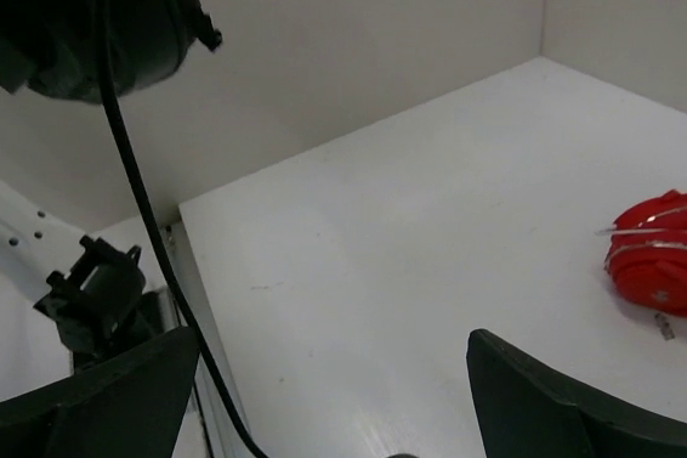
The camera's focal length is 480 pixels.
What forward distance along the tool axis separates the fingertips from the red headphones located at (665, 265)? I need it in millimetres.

Approx. 187 mm.

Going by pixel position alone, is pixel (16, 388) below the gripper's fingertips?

Yes.

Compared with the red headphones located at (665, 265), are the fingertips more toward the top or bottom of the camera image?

The fingertips are nearer the bottom of the camera image than the red headphones located at (665, 265).

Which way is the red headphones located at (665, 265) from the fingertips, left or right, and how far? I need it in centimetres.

I'd say 27.5 cm to the right.

